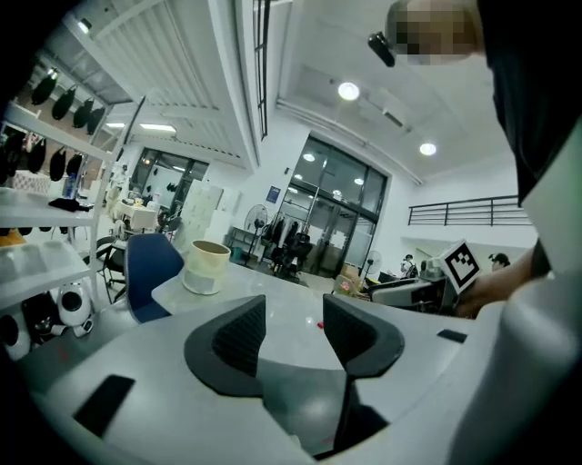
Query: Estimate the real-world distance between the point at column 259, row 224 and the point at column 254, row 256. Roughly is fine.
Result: 131 centimetres
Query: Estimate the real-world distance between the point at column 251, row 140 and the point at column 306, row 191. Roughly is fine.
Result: 229 centimetres
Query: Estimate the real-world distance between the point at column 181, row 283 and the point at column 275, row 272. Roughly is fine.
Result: 297 centimetres
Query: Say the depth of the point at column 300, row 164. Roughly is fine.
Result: 428 centimetres
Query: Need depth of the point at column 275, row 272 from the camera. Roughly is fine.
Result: 332 centimetres
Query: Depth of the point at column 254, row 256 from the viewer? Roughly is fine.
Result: 374 centimetres
